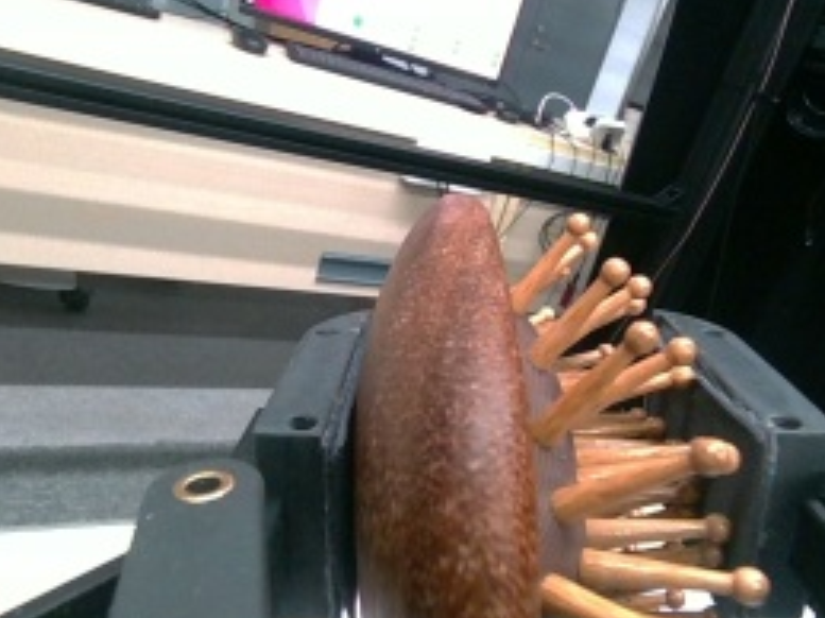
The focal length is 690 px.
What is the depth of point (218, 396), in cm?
154.0
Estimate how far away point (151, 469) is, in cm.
128.8
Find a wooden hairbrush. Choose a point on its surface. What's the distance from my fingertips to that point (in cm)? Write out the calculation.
Where the fingertips would meet: at (503, 374), depth ≈ 11.4 cm
Wooden hairbrush: at (514, 574), depth ≈ 6.5 cm
Ahead = object depth - fingertip depth = 6.5 - 11.4 = -4.9 cm
Right of the fingertips ≈ -0.3 cm
Down from the fingertips ≈ 1.6 cm
Total distance = √(ahead² + right² + down²) = √((-4.9)² + (-0.3)² + 1.6²) = 5.2 cm
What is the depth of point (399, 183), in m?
1.362
